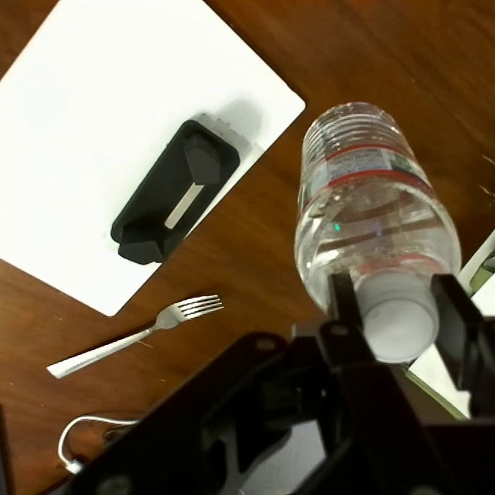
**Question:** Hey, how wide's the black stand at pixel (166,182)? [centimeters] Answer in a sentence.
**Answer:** Edge to edge, the black stand at pixel (166,182) spans 6 cm.

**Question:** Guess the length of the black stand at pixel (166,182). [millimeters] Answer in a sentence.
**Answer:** Judging from the image, the black stand at pixel (166,182) is about 150 mm long.

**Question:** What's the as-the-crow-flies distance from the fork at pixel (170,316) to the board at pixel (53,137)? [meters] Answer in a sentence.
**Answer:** The board at pixel (53,137) lies at a distance from the fork at pixel (170,316) of about 0.22 m.

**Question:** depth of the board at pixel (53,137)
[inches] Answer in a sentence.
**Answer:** In camera coordinates, the board at pixel (53,137) has a depth of 17 in.

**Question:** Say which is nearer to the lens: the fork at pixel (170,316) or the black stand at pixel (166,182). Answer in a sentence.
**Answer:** Of the fork at pixel (170,316) and the black stand at pixel (166,182), the camera is closer to the black stand.

